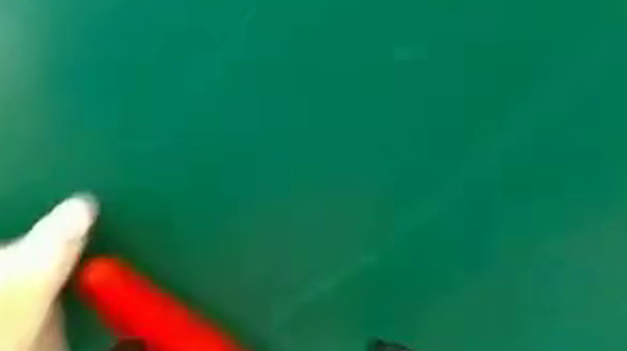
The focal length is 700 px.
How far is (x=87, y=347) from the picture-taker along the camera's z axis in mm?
111

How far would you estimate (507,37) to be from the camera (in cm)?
9.3

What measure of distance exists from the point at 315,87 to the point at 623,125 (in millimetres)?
40

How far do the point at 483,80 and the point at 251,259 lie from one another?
42 millimetres

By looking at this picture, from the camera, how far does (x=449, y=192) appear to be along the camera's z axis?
0.104 meters

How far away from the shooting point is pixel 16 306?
89 mm

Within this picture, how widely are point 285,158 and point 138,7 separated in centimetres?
2.9

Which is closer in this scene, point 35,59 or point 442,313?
point 35,59

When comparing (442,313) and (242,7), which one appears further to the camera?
(442,313)

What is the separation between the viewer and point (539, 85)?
96 millimetres

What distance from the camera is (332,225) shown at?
0.106 m

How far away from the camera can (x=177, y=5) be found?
91 mm

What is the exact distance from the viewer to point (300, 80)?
0.096 metres

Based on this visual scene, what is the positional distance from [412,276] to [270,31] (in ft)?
0.145

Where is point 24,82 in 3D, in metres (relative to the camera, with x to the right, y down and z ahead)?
(-0.041, -0.013, 0.095)

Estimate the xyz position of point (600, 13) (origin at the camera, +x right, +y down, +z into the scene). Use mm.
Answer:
(33, -19, 92)

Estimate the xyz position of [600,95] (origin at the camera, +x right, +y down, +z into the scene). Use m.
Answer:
(0.036, -0.010, 0.097)

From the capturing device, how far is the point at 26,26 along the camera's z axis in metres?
0.092

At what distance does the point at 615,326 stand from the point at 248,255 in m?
0.058
